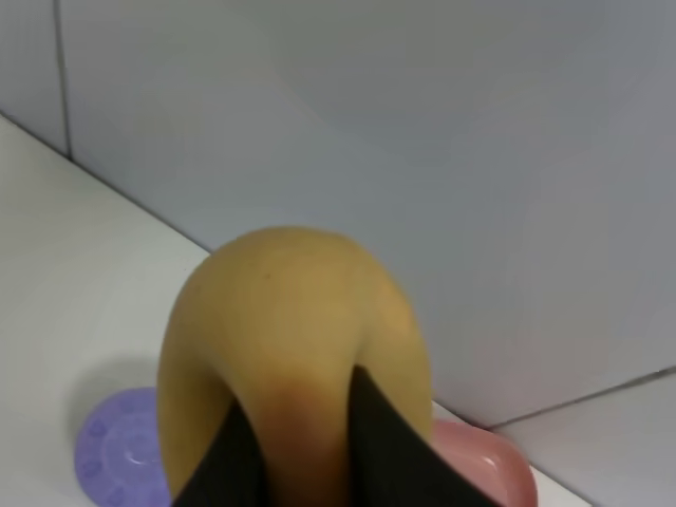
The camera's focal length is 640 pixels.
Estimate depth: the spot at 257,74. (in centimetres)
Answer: The depth is 36.1 cm.
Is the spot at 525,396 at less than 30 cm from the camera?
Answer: nope
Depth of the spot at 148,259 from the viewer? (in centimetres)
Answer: Somewhere near 50.7 cm.
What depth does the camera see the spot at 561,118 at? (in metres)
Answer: Somewhere near 0.286 m.
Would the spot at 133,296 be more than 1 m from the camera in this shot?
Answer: nope
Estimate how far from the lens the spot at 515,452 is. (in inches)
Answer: That's 21.6 in.
